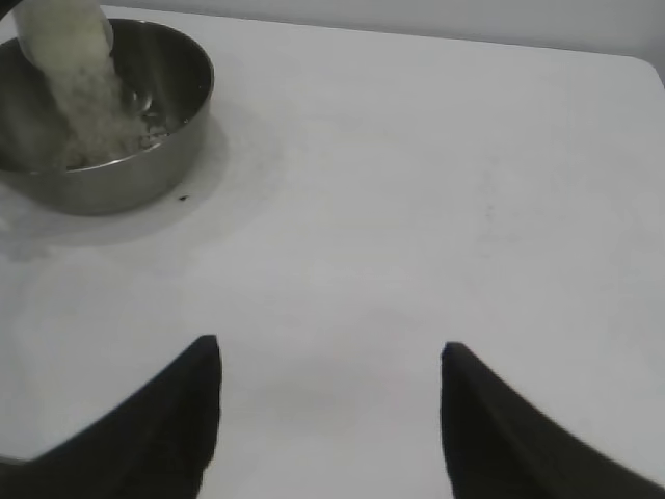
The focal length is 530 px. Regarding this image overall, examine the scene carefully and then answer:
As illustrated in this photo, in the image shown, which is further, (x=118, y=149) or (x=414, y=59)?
(x=414, y=59)

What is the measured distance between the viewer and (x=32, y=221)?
1.363 ft

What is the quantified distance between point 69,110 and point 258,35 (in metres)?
0.228

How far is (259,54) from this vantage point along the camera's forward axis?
0.547 meters

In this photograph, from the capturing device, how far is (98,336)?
0.355 meters

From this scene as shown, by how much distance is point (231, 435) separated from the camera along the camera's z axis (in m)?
0.320

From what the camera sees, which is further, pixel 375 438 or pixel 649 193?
pixel 649 193

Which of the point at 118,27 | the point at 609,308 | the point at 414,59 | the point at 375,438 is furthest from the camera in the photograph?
the point at 414,59

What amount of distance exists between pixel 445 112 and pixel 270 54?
0.624 ft

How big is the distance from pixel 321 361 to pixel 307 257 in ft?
0.268

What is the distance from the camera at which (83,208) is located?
0.397 meters

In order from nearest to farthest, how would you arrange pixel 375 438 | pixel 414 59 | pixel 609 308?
pixel 375 438 → pixel 609 308 → pixel 414 59

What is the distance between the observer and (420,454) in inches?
12.39

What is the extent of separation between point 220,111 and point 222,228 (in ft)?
0.449

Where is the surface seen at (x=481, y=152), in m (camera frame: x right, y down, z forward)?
(0.126, -0.074, 0.462)

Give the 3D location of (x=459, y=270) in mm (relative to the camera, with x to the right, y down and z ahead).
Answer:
(90, 24, 388)

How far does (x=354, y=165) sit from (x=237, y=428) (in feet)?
0.756

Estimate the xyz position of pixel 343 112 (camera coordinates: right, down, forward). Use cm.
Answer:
(0.7, -11.6, 49.3)

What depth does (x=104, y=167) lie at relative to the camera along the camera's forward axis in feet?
1.166

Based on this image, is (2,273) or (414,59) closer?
(2,273)

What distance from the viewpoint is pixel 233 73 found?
52.8 cm

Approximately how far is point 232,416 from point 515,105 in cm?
37.1

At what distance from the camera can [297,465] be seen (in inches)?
12.20
